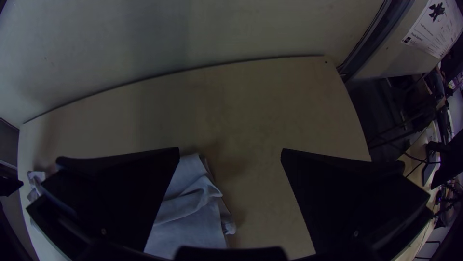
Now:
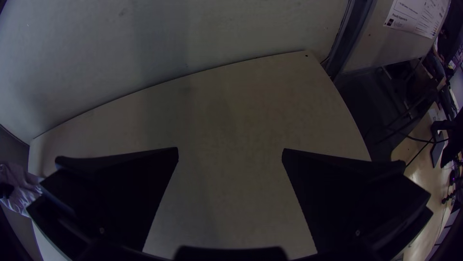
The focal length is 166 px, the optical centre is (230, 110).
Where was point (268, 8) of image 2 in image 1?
[298, 6]
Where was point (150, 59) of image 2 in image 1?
[153, 47]
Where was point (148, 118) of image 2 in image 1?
[147, 116]
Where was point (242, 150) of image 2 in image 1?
[254, 164]
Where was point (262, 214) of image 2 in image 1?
[268, 230]
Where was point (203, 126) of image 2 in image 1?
[211, 134]
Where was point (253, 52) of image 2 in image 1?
[272, 51]
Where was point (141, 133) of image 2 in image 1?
[138, 134]
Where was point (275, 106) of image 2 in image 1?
[291, 117]
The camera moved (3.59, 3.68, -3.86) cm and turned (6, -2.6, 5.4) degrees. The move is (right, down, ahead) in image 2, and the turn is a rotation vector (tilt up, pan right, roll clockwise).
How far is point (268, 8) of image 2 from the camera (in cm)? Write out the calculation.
Same point in image 1: (298, 6)
Lens distortion: too large to triangulate
Estimated depth ~ 27.3 cm
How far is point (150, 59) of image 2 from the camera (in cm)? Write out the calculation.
Same point in image 1: (153, 47)
Lens distortion: too large to triangulate
Estimated depth ~ 30.9 cm
